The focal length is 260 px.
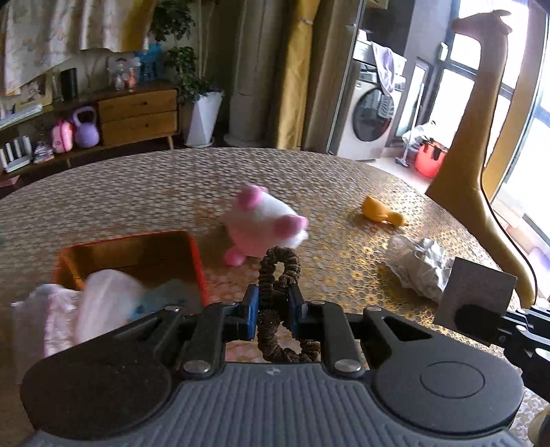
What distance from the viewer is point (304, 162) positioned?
0.644 meters

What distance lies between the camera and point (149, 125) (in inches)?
54.06

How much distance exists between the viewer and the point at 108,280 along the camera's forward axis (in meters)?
0.253

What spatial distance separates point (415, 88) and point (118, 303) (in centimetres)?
270.9

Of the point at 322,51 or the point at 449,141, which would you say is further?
the point at 449,141

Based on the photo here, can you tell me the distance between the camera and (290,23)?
3.825ft

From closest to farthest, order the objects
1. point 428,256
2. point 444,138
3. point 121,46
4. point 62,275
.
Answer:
point 62,275, point 428,256, point 121,46, point 444,138

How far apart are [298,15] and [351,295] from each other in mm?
1543

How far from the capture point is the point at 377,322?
0.262ft

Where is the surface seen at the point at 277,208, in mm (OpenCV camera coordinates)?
(6, -27, 336)

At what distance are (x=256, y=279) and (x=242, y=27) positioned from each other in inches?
63.95

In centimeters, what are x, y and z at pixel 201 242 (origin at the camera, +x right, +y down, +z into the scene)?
(-10.7, 2.0, 38.2)

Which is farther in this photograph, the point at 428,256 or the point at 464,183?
the point at 464,183

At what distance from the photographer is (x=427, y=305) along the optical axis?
34.0 centimetres

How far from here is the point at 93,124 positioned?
1.179m

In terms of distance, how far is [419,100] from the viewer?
206.3cm

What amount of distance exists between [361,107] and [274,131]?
685mm

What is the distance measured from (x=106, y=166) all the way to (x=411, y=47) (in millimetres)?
2356

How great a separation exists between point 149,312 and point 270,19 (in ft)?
5.449

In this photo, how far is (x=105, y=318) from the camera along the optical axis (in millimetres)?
219

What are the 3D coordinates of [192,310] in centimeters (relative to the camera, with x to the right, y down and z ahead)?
(-9.1, 9.2, 27.3)

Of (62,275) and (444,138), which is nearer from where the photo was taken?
(62,275)

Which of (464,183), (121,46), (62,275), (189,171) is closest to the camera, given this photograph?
(62,275)
